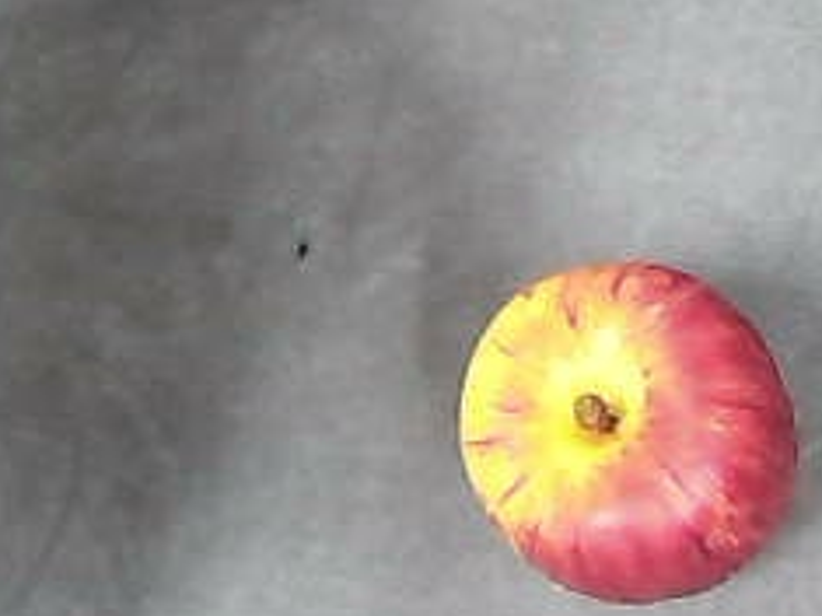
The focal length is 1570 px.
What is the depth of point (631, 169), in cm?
41.8
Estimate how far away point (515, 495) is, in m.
0.324
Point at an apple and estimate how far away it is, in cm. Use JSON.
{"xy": [631, 428], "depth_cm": 32.3}
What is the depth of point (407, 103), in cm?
44.7
